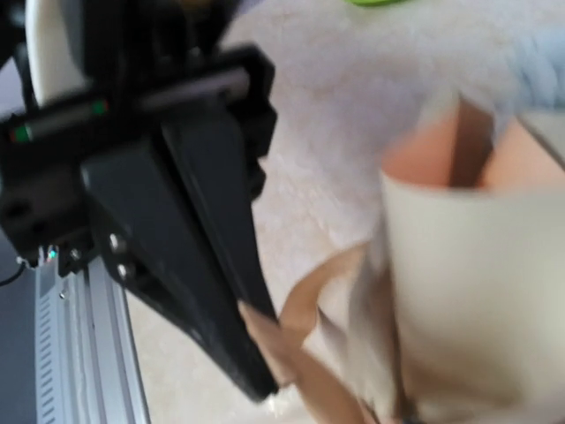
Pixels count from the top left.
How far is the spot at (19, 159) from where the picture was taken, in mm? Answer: About 109 mm.
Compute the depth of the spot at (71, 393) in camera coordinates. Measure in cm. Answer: 37.0 cm from the camera.
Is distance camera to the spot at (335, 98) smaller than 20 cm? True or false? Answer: False.
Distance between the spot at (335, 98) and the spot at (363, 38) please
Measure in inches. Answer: The distance is about 3.5 in.
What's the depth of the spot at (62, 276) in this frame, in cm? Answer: I'd estimate 47.3 cm.
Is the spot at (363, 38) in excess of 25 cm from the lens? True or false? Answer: True.
